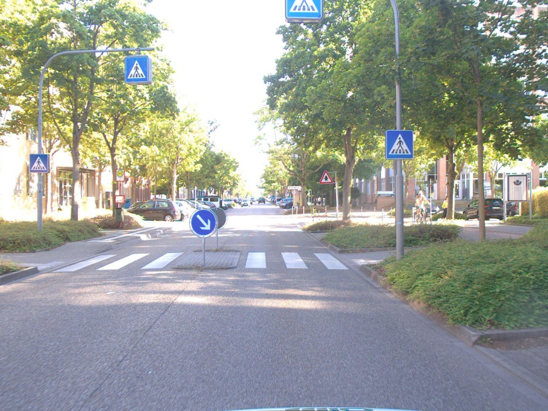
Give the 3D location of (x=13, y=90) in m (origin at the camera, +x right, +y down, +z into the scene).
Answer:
(-12.30, -5.20, 26.74)

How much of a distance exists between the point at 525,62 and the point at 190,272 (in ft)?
28.5

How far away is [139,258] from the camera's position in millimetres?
15699

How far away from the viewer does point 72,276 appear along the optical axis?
12.1m

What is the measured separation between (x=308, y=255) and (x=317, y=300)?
731 cm

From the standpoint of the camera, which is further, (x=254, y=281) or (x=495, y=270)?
(x=254, y=281)

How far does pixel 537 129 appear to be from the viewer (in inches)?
478

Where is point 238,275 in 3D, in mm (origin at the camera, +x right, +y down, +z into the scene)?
(-750, 1416, 11856)

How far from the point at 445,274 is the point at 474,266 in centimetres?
57

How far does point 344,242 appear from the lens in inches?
727

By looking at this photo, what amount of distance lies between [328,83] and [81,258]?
1073cm

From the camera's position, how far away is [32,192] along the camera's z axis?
43378 mm

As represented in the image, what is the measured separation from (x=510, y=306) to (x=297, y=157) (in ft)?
174

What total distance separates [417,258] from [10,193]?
36.1 m

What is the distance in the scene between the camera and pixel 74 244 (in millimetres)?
19554

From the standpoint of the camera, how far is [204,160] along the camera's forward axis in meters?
58.3

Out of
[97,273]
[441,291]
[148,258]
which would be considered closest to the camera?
[441,291]

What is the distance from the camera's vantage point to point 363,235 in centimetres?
1872

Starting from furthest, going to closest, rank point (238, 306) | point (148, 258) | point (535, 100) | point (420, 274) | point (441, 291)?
point (148, 258) > point (535, 100) > point (420, 274) > point (238, 306) > point (441, 291)

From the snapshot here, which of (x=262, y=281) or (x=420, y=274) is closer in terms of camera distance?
(x=420, y=274)

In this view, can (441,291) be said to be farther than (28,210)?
No

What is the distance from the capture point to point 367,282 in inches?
437

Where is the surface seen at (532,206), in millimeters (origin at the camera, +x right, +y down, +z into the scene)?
(14024, 35, 29370)
